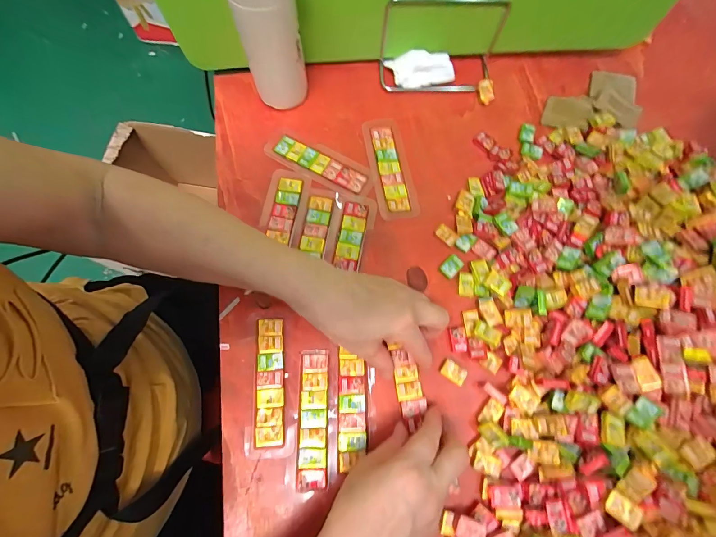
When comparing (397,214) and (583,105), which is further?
(583,105)

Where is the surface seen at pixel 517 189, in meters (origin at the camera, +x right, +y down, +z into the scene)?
(0.186, -0.093, 0.391)

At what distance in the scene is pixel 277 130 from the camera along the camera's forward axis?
42.1 cm

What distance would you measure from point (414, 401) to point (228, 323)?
21.0cm

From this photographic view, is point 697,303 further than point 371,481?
Yes

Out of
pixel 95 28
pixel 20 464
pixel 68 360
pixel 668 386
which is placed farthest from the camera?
pixel 95 28

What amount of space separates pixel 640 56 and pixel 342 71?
1.421 ft

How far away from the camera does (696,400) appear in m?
0.289

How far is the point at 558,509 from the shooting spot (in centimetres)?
29.3

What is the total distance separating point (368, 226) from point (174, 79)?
148.7 cm

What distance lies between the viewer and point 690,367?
0.290 meters

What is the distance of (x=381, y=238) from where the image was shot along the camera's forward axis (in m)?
0.382

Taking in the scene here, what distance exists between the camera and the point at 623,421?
303mm

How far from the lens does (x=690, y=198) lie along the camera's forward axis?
0.352 metres

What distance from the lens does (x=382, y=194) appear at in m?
0.397

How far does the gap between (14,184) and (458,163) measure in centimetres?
41.7

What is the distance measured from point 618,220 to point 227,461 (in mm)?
467

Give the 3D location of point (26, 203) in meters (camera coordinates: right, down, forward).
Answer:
(-0.237, -0.046, 0.240)

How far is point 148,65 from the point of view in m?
1.395

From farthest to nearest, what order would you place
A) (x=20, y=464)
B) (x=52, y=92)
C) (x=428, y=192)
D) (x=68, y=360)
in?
(x=52, y=92)
(x=428, y=192)
(x=68, y=360)
(x=20, y=464)

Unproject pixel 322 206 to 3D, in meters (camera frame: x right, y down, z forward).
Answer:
(-0.041, -0.073, 0.388)

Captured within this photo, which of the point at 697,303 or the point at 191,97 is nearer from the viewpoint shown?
the point at 697,303

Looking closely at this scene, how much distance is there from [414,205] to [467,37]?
0.236 metres
